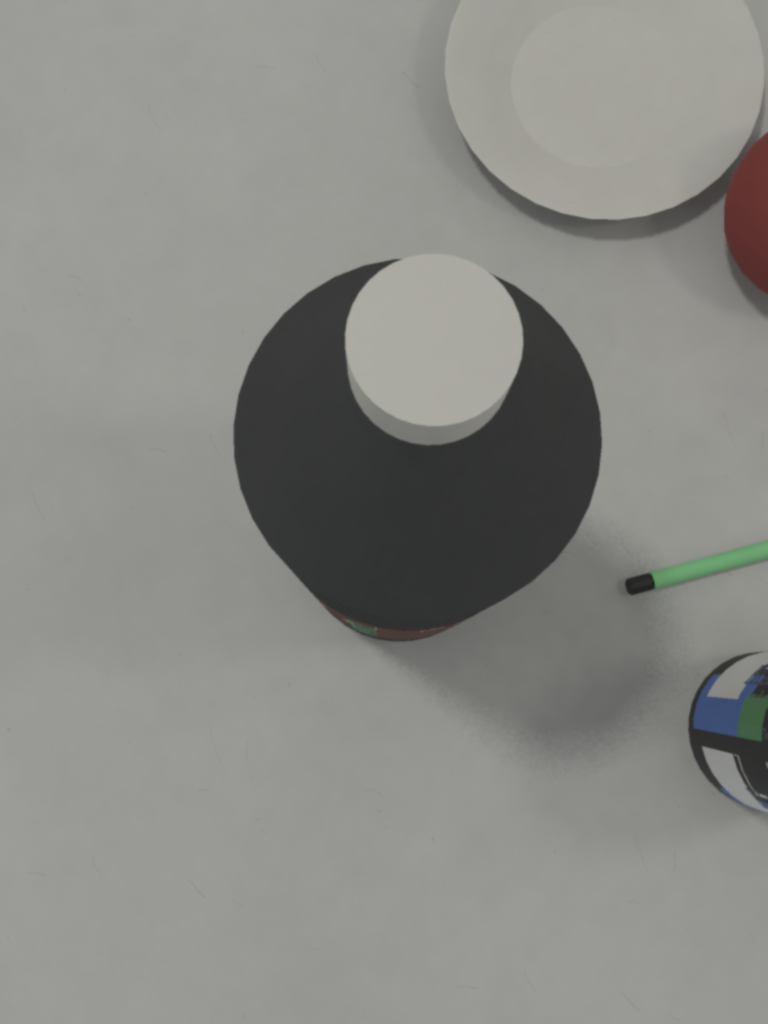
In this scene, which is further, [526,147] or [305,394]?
[526,147]

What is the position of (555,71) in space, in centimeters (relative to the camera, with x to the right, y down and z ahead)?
(8.0, -20.7, 52.2)

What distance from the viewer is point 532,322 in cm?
24.7

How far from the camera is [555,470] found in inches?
9.47

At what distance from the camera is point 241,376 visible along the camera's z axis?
50.6 centimetres

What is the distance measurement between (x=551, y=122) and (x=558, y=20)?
51 mm

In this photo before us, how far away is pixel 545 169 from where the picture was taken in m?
0.509

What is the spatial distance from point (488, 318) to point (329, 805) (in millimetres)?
335

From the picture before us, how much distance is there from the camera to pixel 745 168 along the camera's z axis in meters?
0.468

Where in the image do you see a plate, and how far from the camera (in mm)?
(605, 97), 521 mm

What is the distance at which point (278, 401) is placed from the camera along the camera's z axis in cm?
24.2

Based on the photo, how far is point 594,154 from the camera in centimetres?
51.7

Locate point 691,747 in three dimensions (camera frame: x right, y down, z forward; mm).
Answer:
(132, 101, 477)

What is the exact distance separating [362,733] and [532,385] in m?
0.290

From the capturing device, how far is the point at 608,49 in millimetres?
524

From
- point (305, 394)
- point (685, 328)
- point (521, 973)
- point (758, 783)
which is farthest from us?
point (685, 328)

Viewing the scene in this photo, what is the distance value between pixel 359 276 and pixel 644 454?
0.274 meters
